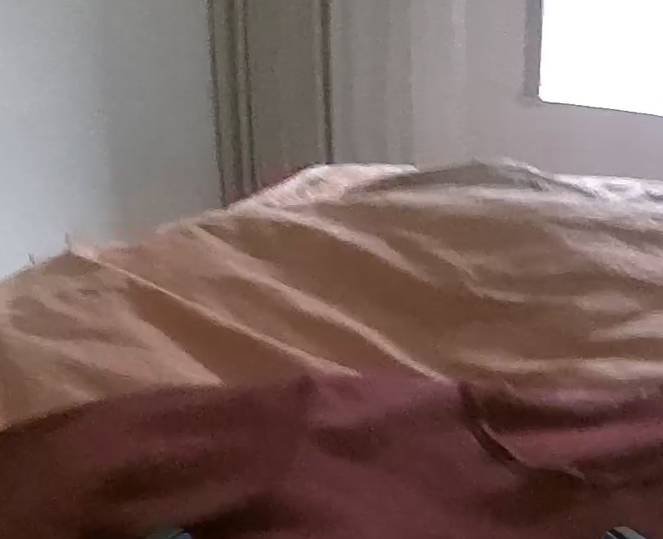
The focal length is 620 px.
<question>how far away is the point at column 397, row 338 from the point at column 622, row 152
I need it in cm. Just the number.</question>
<answer>230.7</answer>
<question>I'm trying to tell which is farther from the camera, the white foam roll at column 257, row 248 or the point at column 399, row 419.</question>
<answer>Not in this picture</answer>
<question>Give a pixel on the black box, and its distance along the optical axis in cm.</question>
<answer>No black box in this image</answer>
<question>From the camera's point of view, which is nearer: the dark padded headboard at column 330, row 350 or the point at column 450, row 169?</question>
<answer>Dark padded headboard not found</answer>
<question>Is the point at column 301, row 225 or the tan bedsheet at column 391, row 292 the nearer one?</question>
<answer>tan bedsheet at column 391, row 292</answer>
